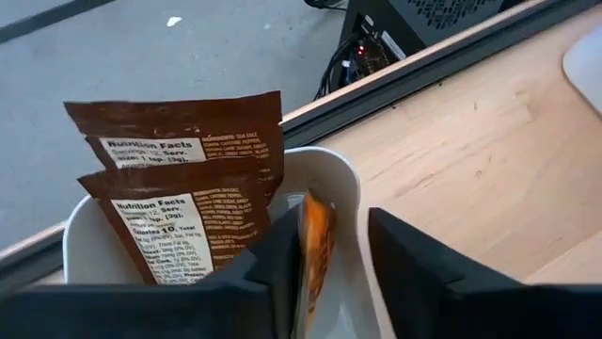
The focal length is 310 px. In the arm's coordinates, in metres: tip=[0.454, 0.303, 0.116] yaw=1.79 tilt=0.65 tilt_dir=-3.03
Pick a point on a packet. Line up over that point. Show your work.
Packet: pixel (184, 210)
Where the gripper would land: (306, 245)
Error right in the picture ≈ -0.064 m
Error up in the picture ≈ 0.011 m
Picture right, in the arm's axes = (cos(yaw), sin(yaw)) = (cos(1.79), sin(1.79)) = (-0.217, 0.976)
Picture up, in the arm's axes = (-sin(yaw), cos(yaw)) = (-0.976, -0.217)
Move = error right × picture right + error up × picture up = -0.064 × (-0.217, 0.976) + 0.011 × (-0.976, -0.217) = (0.003, -0.065) m
New position = tip + move = (0.454, 0.303) + (0.003, -0.065) = (0.457, 0.238) m
Length of the move = √(0.003² + (-0.065)²) = 0.065 m
Lined up before the move (within 0.02 m)? 0.065 ≥ 0.02, so no
